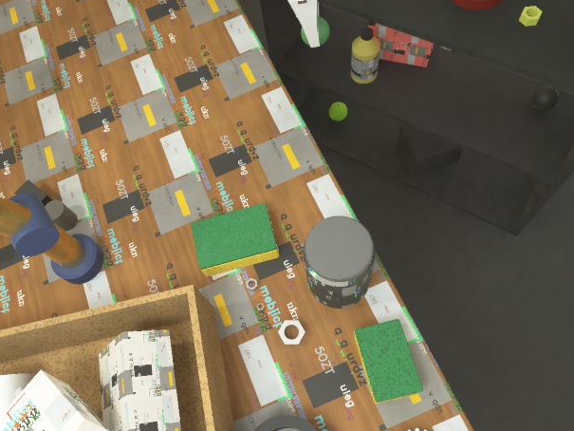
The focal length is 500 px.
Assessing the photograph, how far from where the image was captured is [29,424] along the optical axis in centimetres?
53.6

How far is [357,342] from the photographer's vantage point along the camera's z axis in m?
0.665

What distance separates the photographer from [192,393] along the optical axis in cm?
67.7

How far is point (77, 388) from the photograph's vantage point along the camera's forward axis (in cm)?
69.2

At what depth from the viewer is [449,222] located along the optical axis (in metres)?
1.510

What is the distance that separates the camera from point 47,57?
3.141 ft

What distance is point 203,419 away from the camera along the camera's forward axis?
26.10 inches

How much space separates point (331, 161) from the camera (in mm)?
1628

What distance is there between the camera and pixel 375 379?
63.5 centimetres

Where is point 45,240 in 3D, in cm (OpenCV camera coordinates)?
(-31.1, 3.2, 62.9)

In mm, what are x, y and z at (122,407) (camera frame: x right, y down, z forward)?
(-192, 225, 577)

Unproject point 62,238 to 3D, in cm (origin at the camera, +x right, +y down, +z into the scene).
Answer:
(-31.0, 3.2, 67.6)
